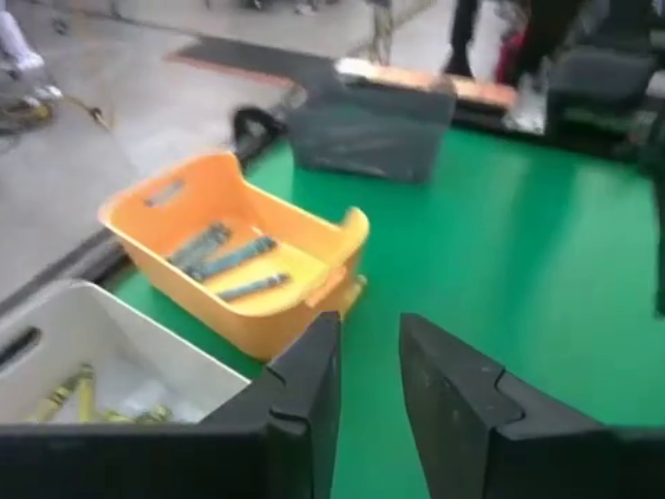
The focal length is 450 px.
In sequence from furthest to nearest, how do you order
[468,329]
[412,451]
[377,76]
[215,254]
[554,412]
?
[377,76] > [215,254] > [468,329] > [412,451] > [554,412]

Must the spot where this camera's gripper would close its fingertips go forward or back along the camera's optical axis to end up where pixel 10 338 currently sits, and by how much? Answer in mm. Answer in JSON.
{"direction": "forward", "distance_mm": 190}

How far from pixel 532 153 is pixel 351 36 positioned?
3260mm

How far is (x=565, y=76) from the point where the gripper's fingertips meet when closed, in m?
0.177

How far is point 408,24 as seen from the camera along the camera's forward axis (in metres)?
3.544

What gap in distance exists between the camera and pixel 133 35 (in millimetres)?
3586

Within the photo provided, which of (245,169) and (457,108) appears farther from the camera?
(457,108)

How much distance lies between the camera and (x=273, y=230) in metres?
0.458

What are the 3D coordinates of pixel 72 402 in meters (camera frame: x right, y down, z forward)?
(-0.194, 0.114, 0.330)

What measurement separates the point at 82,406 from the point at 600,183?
0.586 m

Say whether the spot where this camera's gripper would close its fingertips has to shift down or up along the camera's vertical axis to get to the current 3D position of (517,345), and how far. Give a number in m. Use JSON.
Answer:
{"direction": "down", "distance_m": 0.060}

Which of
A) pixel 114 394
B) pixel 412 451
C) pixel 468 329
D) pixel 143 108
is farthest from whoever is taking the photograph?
pixel 143 108

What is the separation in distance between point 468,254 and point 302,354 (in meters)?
0.401

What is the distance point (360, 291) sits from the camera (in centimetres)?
41.6

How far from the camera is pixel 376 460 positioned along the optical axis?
0.304 m

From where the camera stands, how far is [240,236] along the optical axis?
1.538 feet

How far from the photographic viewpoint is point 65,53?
329.9cm

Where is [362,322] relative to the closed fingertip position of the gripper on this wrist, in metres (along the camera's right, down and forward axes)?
(0.016, 0.044, 0.283)

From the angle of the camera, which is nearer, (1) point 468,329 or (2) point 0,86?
(1) point 468,329

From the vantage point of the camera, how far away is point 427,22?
3.555 metres

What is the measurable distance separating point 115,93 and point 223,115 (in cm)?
82.5

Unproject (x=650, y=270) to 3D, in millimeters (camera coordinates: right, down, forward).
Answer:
(310, 21, 435)

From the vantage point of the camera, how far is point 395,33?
3380 mm

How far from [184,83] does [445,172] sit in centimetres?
274.1

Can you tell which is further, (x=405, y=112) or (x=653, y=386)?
(x=405, y=112)

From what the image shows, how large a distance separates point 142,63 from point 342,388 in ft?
11.312

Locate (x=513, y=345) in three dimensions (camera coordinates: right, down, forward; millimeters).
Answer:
(150, 80, 372)
